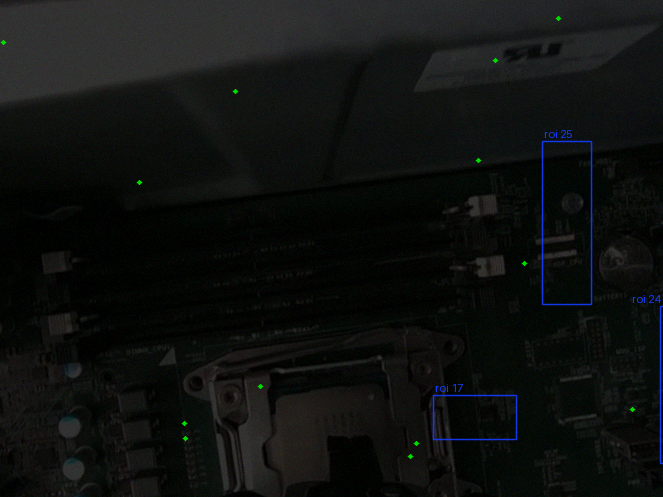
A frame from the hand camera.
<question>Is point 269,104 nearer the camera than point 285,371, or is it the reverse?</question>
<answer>point 269,104</answer>
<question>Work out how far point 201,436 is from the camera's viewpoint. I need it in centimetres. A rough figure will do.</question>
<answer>17 cm</answer>
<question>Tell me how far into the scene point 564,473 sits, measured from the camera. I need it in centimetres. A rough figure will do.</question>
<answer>18 cm</answer>
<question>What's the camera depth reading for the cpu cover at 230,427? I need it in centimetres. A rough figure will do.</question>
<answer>17 cm</answer>
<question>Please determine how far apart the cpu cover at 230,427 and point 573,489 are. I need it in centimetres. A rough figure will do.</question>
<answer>13 cm</answer>
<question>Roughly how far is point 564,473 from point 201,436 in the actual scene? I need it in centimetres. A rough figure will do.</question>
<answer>14 cm</answer>
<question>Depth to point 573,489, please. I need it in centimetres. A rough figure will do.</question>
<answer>18 cm</answer>
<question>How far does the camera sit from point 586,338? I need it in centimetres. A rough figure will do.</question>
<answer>18 cm</answer>
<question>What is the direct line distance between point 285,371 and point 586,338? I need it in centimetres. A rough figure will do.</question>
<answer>11 cm</answer>
